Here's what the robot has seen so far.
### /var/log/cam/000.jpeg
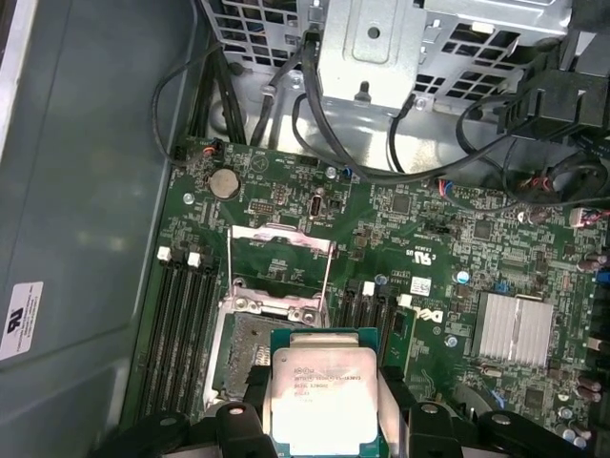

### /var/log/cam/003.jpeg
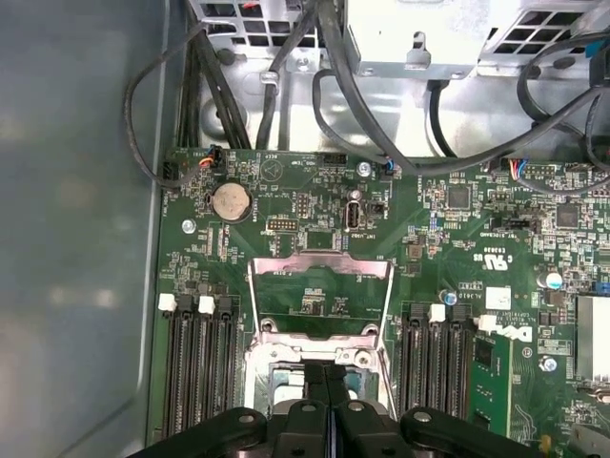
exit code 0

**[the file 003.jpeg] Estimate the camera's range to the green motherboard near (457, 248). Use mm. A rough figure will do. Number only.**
202

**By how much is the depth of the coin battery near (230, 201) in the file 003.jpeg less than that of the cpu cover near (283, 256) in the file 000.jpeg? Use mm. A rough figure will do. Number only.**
59

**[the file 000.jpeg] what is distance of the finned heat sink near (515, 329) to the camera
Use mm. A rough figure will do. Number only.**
245

